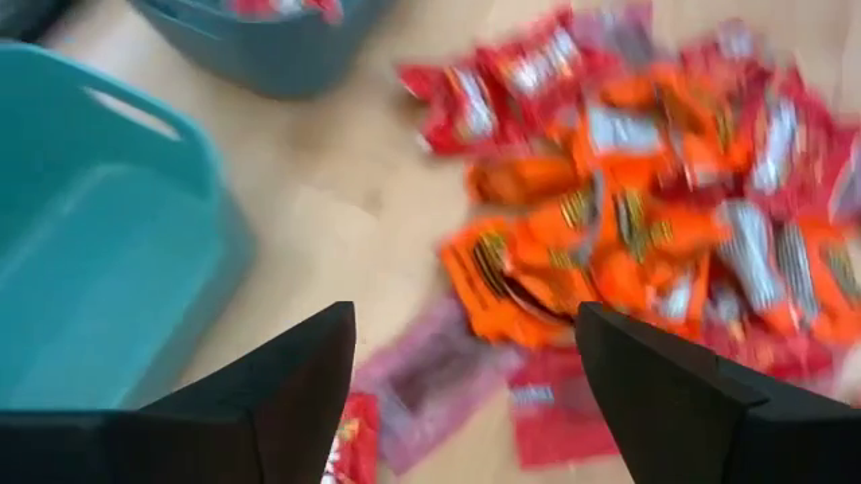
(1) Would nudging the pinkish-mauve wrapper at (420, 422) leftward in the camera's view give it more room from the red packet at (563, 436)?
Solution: yes
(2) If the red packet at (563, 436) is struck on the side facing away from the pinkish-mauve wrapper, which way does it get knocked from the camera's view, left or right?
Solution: left
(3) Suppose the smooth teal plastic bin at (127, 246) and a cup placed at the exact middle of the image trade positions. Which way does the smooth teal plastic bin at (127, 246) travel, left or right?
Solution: right
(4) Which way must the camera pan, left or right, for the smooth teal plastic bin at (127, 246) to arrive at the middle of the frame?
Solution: left
